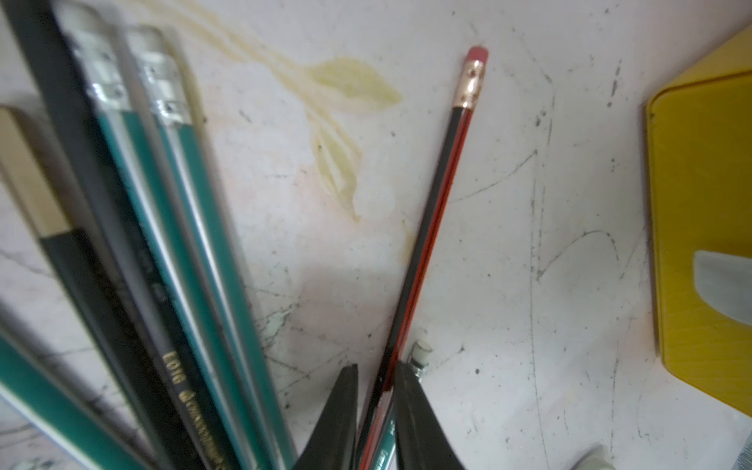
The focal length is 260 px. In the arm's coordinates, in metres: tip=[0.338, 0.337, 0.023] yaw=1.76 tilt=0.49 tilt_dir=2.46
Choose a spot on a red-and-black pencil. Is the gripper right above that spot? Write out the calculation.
Red-and-black pencil: pixel (474, 69)
Where the gripper would land: (368, 369)
Gap right in the image ≈ 0.037 m
Gap up in the image ≈ 0.103 m
Image right, in the arm's axes = (cos(yaw), sin(yaw)) = (cos(1.76), sin(1.76)) = (-0.188, 0.982)
Image up, in the arm's axes = (-sin(yaw), cos(yaw)) = (-0.982, -0.188)
Move = gap right * image right + gap up * image up = 0.037 * (-0.188, 0.982) + 0.103 * (-0.982, -0.188) = (-0.108, 0.017) m
Goal = tip + move = (0.338, 0.337) + (-0.108, 0.017) = (0.230, 0.354) m
Length of the move = sqrt((-0.108)^2 + 0.017^2) = 0.109 m
Lined up (within 0.02 m)? 0.109 >= 0.02, so no
